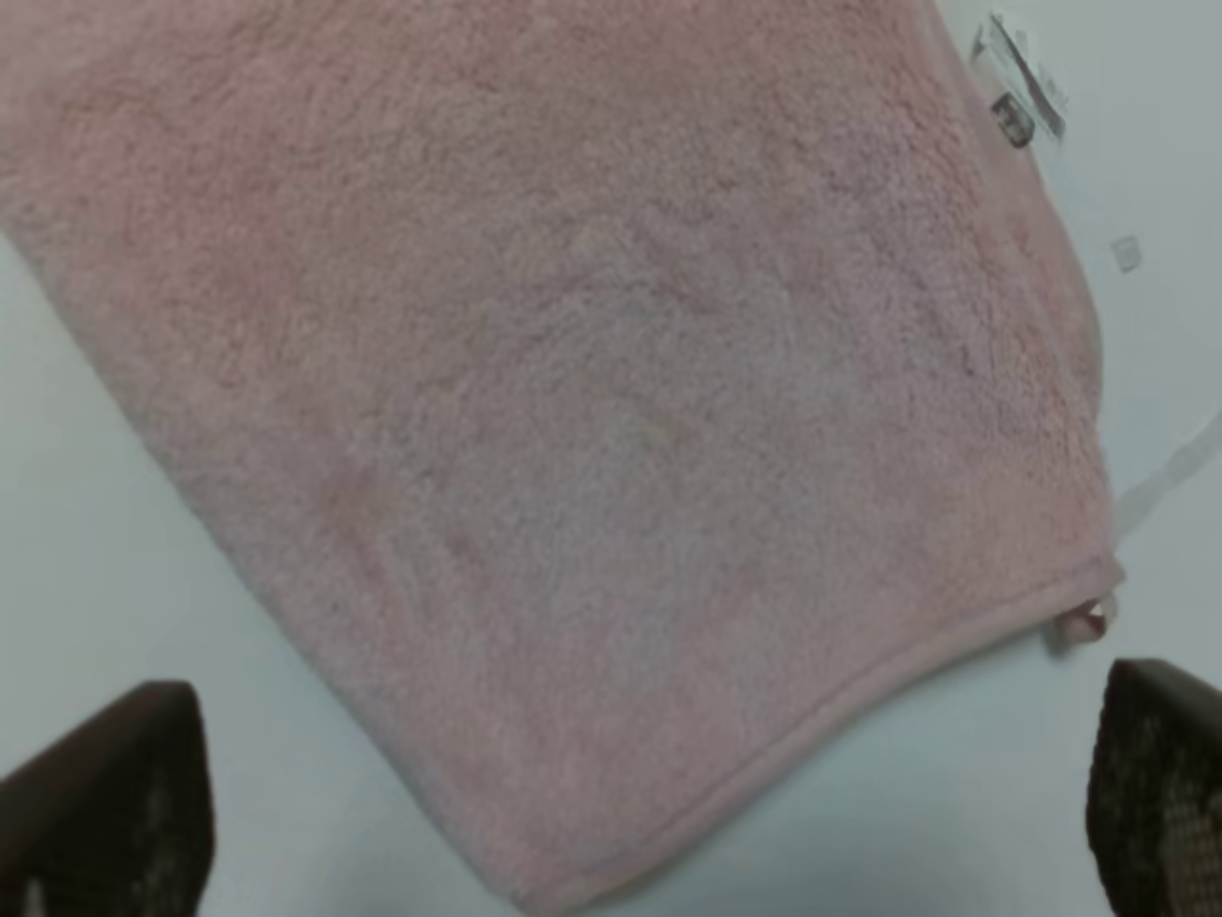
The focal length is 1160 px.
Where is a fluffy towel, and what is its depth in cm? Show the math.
Position in the image: (613, 363)
Edges: (199, 514), (953, 57)
Size in pixels = sqrt((953 - 199)^2 + (514 - 57)^2) = 882 px
True size: about 16.4 cm
Depth = focal length * true size / size in pixels = 1160 * 16.4 / 882 = 21.6 cm
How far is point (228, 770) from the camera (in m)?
0.24
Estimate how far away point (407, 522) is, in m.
0.21
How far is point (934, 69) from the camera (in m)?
0.21
